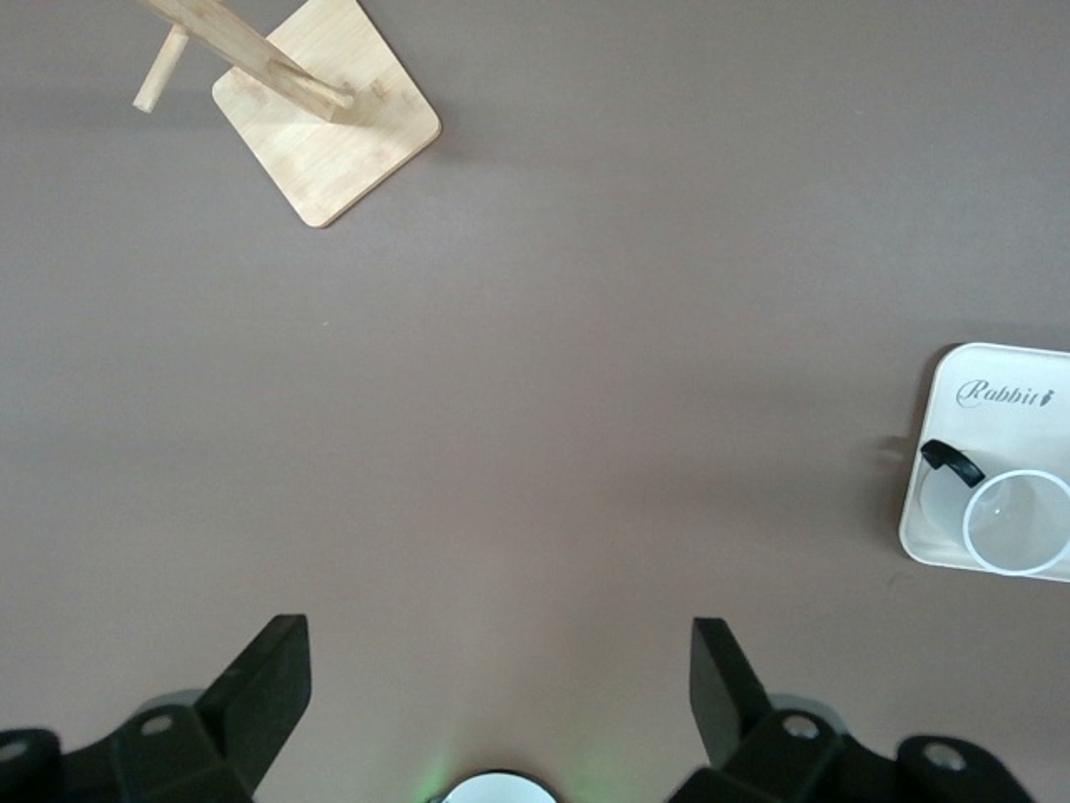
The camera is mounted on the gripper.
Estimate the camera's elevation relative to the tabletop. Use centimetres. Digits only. 63.1
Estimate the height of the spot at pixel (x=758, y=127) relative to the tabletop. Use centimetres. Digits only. 0.0
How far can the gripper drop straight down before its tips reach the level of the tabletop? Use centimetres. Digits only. 48.2
